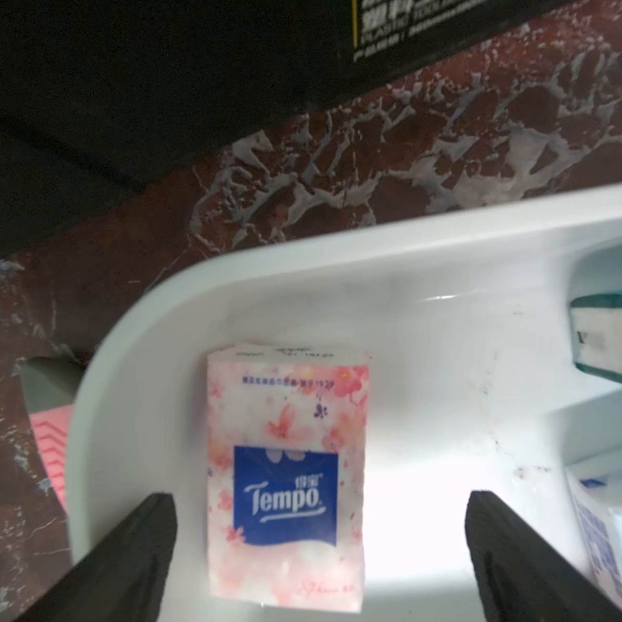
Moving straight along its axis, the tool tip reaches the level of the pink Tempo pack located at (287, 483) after 0.4 in.
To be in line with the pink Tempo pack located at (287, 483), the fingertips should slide 0.4 in to the left.
